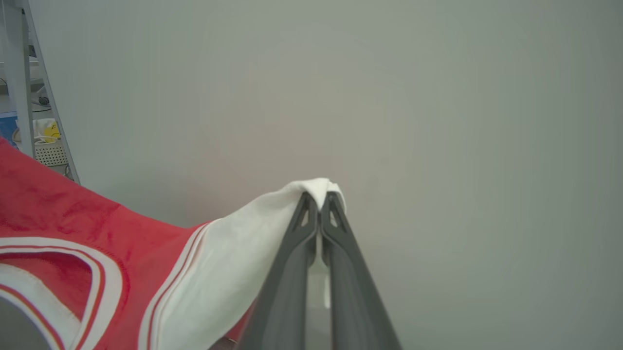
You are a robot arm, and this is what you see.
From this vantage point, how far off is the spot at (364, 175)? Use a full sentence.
The spot at (364, 175) is at a depth of 29.9cm.
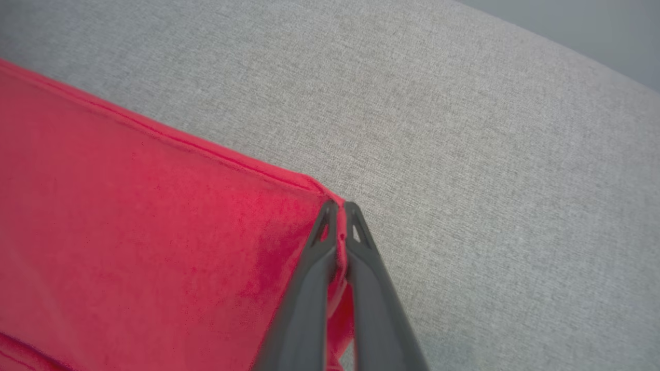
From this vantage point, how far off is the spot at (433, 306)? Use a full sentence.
The spot at (433, 306) is at a depth of 14.0cm.
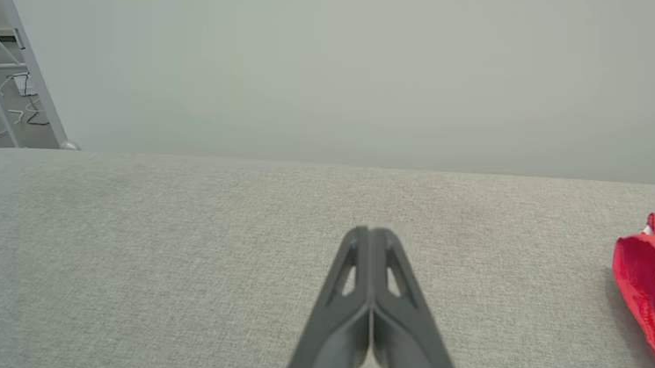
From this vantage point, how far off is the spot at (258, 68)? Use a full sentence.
The spot at (258, 68) is at a depth of 67.9cm.
